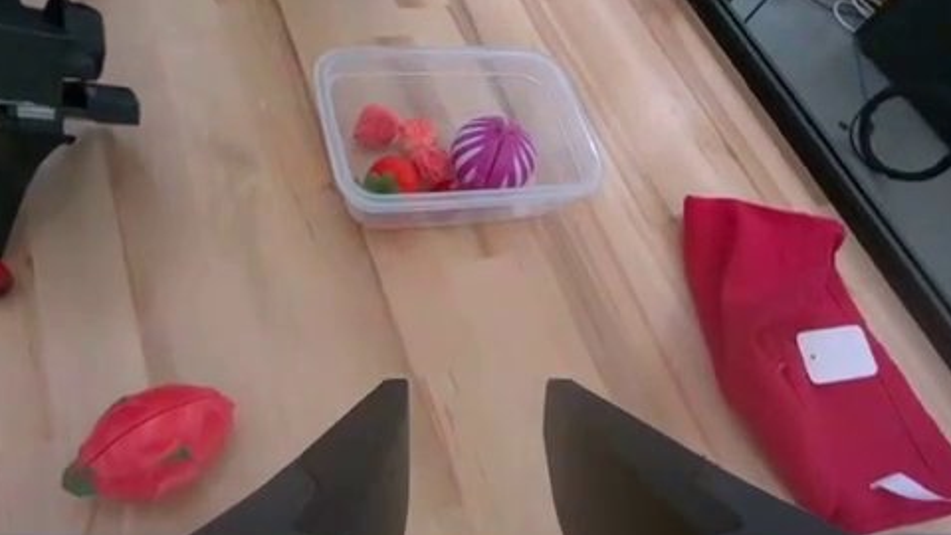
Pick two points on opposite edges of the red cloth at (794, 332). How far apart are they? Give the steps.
Real size ≈ 22.8 cm
Opposite edges: (726, 198), (892, 525)
Apparent size = sqrt((892 - 726)^2 + (525 - 198)^2) = 367 px
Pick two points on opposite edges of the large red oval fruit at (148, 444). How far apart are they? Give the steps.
Real size ≈ 4.8 cm
Opposite edges: (111, 407), (187, 483)
Apparent size = sqrt((187 - 111)^2 + (483 - 407)^2) = 107 px
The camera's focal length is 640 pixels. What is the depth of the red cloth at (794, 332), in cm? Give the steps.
Depth = focal length * real size / apparent size = 640 * 22.8 / 367 = 39.8 cm
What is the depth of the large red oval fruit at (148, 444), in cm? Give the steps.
Depth = focal length * real size / apparent size = 640 * 4.8 / 107 = 28.7 cm
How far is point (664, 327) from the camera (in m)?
0.43
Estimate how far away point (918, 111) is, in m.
2.07
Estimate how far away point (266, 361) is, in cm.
35.3
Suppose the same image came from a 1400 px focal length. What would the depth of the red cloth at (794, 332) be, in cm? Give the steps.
Depth = focal length * real size / apparent size = 1400 * 22.8 / 367 = 87.0 cm
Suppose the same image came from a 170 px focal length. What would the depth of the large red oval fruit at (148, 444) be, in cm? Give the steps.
Depth = focal length * real size / apparent size = 170 * 4.8 / 107 = 7.6 cm
